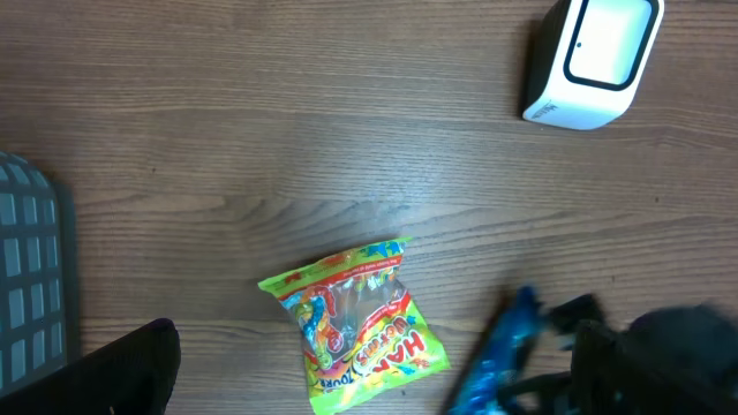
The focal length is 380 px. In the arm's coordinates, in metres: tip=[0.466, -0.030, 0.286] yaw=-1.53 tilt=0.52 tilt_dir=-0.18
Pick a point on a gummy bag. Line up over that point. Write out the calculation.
Gummy bag: at (373, 349)
Where the gripper would land: (334, 258)
Gap right in the image ≈ 0.038 m
Gap up in the image ≈ -0.086 m
Image right, in the arm's axes = (cos(yaw), sin(yaw)) = (cos(-1.53), sin(-1.53)) = (0.041, -0.999)
Image up, in the arm's axes = (-sin(yaw), cos(yaw)) = (0.999, 0.041)
Move = gap right × image right + gap up × image up = 0.038 × (0.041, -0.999) + (-0.086) × (0.999, 0.041) = (-0.084, -0.041) m
New position = tip + move = (0.466, -0.030) + (-0.084, -0.041) = (0.382, -0.071) m
Distance to move = √((-0.084)² + (-0.041)²) = 0.093 m
Lined up before moving (within 0.02 m)? 0.093 ≥ 0.02, so no
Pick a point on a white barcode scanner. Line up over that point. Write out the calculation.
White barcode scanner: at (595, 36)
Where the gripper would land: (334, 258)
Gap right in the image ≈ 0.232 m
Gap up in the image ≈ 0.207 m
Image right, in the arm's axes = (cos(yaw), sin(yaw)) = (cos(-1.53), sin(-1.53)) = (0.041, -0.999)
Image up, in the arm's axes = (-sin(yaw), cos(yaw)) = (0.999, 0.041)
Move = gap right × image right + gap up × image up = 0.232 × (0.041, -0.999) + 0.207 × (0.999, 0.041) = (0.216, -0.223) m
New position = tip + move = (0.466, -0.030) + (0.216, -0.223) = (0.682, -0.253) m
Distance to move = √(0.216² + (-0.223)²) = 0.310 m
Lined up before moving (within 0.02 m)? 0.310 ≥ 0.02, so no
